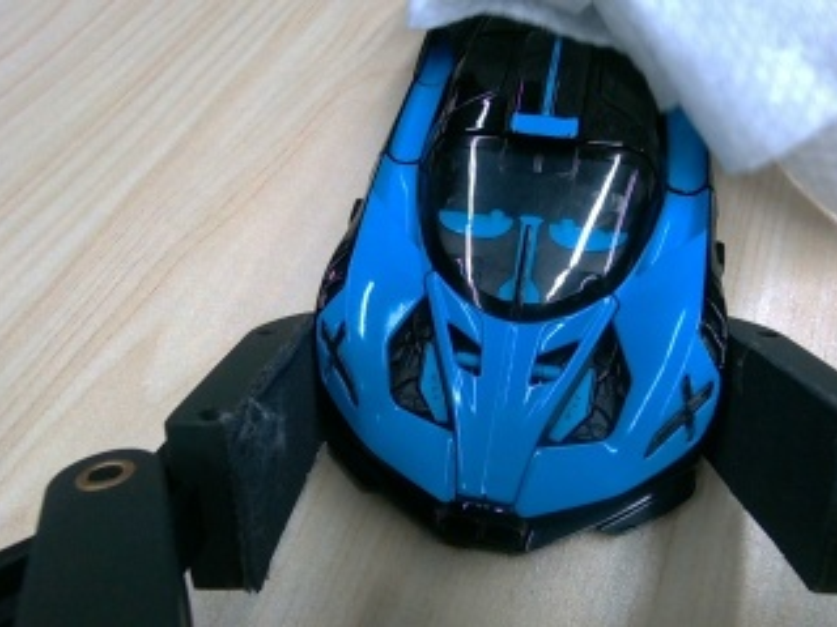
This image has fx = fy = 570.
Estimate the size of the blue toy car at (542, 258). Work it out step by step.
Physical span ≈ 8.3 cm
Endpoints: (464, 541), (600, 50)
Apparent span = sqrt((600 - 464)^2 + (541 - 50)^2) = 509 px
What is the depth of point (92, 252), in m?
0.133
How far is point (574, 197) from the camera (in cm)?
8.9
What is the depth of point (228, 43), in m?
0.170
